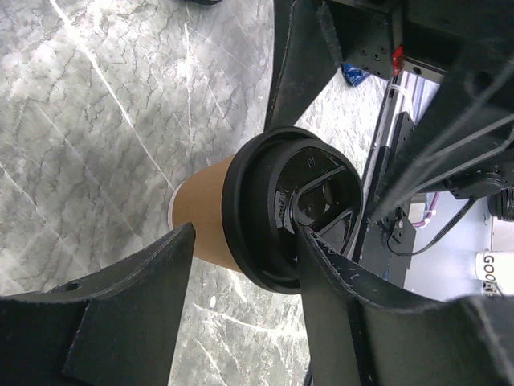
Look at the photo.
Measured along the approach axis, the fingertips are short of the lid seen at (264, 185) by 10mm.
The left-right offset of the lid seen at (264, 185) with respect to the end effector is 10mm to the right.
